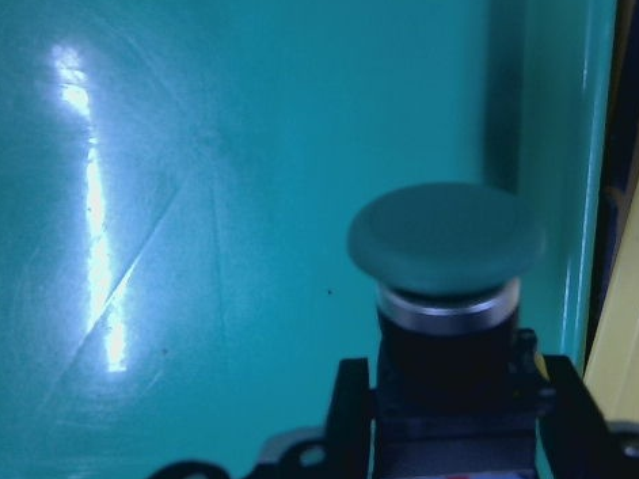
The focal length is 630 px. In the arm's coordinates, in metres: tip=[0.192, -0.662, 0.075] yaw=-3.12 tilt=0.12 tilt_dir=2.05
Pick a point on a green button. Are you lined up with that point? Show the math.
Green button: at (444, 240)
Where the gripper would land: (453, 394)
Error right in the image ≈ -0.003 m
Error up in the image ≈ 0.046 m
Image right, in the arm's axes = (cos(yaw), sin(yaw)) = (cos(-3.12), sin(-3.12)) = (-1.000, -0.022)
Image up, in the arm's axes = (-sin(yaw), cos(yaw)) = (0.022, -1.000)
Move = error right × image right + error up × image up = -0.003 × (-1.000, -0.022) + 0.046 × (0.022, -1.000) = (0.004, -0.046) m
New position = tip + move = (0.192, -0.662) + (0.004, -0.046) = (0.196, -0.708) m
Distance to move = √(0.004² + (-0.046)²) = 0.046 m
Lined up (within 0.02 m)? 0.046 ≥ 0.02, so no
